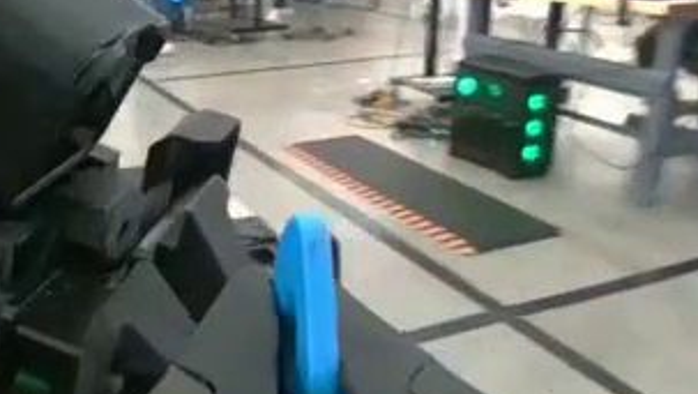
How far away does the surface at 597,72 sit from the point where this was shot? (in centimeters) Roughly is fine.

345 centimeters

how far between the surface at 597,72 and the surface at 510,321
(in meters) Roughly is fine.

1.49 meters

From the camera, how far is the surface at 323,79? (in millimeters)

5250 millimeters

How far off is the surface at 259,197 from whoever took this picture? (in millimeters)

3266 millimeters

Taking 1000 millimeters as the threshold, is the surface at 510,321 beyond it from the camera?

yep

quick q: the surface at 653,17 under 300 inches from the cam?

yep

